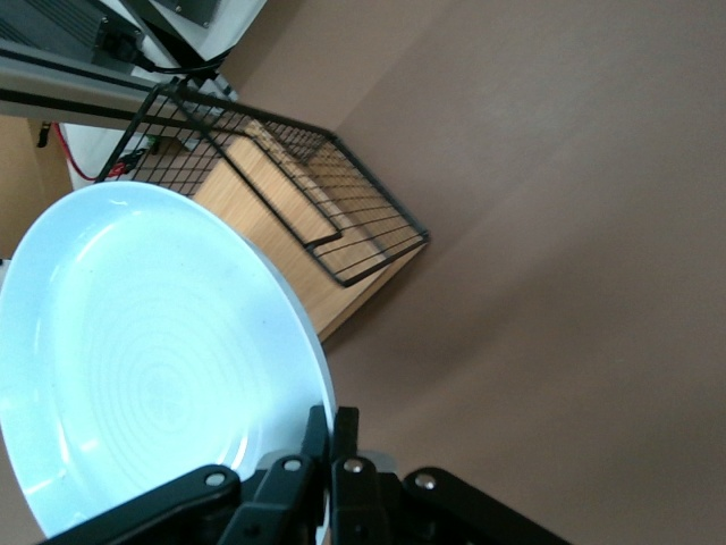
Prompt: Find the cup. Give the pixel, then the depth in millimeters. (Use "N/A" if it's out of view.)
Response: N/A

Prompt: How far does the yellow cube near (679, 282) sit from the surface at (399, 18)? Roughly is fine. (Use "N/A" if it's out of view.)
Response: N/A

Prompt: Give the pixel coordinates of the plate. (Use "N/A" if it's out of view.)
Response: (148, 352)

